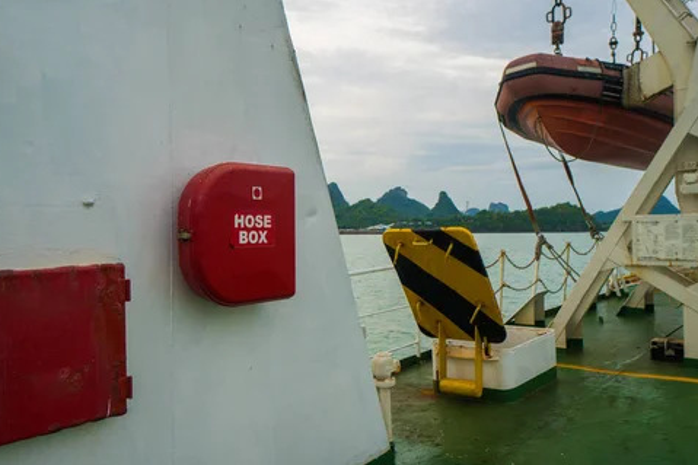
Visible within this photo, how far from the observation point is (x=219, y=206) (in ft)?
6.57

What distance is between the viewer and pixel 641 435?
3785mm

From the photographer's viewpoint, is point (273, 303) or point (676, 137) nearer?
point (273, 303)

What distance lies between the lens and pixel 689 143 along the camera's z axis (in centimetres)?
578

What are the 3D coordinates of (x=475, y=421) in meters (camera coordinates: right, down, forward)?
(0.81, 1.21, 4.04)

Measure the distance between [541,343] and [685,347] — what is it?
1.67 meters

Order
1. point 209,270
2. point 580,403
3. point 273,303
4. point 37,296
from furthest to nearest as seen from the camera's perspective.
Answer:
1. point 580,403
2. point 273,303
3. point 209,270
4. point 37,296

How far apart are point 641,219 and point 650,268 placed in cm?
46

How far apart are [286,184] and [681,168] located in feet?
15.9

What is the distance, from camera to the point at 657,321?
789 cm

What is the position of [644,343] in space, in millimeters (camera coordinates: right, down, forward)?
(3059, 1148, 6617)

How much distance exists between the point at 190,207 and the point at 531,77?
273 inches

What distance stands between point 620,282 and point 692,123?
5699 mm

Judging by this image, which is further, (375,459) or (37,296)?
(375,459)

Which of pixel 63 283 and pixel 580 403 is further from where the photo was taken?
pixel 580 403

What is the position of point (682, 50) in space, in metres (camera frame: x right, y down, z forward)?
(2.99, -1.63, 5.80)

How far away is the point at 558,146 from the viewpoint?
29.8ft

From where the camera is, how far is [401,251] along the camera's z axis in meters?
4.47

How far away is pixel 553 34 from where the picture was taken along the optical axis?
7488 millimetres

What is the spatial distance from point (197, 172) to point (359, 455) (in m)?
1.54

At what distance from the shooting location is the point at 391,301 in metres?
19.6

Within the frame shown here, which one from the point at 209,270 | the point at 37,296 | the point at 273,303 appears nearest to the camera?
the point at 37,296

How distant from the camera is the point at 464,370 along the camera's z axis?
185 inches
